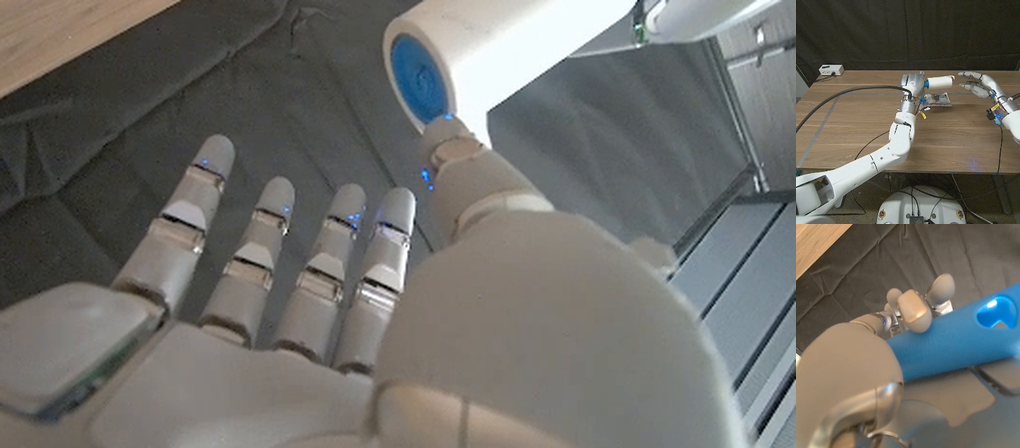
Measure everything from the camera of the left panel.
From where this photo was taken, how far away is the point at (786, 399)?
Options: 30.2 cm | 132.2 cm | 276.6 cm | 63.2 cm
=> 132.2 cm
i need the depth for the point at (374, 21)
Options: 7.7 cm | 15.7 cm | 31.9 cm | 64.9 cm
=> 64.9 cm
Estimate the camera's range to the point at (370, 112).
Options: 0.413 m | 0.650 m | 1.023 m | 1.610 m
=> 0.650 m
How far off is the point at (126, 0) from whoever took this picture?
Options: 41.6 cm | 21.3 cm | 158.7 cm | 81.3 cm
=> 41.6 cm
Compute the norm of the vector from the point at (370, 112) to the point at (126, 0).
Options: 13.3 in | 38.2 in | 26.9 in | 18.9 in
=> 13.3 in
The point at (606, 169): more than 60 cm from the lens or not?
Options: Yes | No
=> Yes
